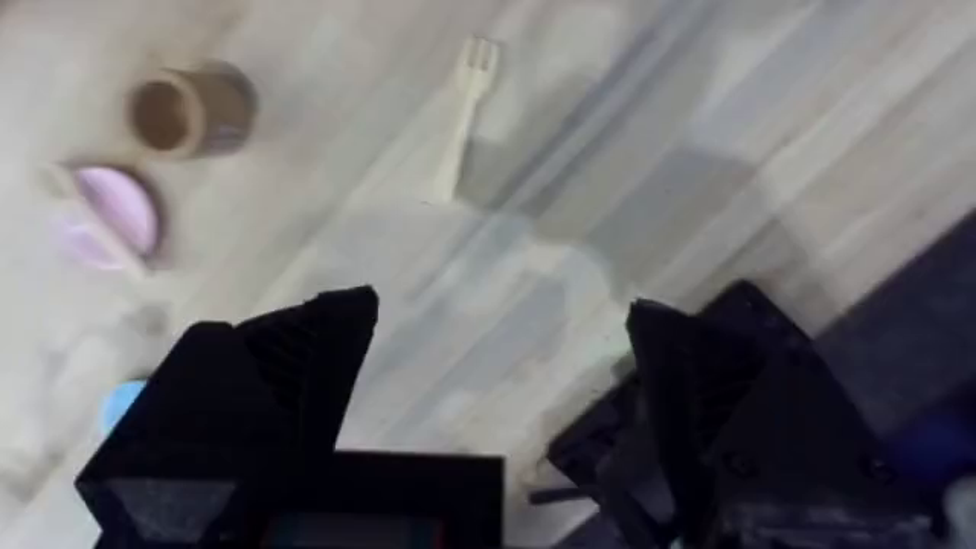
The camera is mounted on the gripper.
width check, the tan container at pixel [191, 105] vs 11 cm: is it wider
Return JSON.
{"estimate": false}

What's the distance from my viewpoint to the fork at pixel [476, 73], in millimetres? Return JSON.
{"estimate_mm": 377}

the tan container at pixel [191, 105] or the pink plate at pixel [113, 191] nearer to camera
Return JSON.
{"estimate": "tan container"}

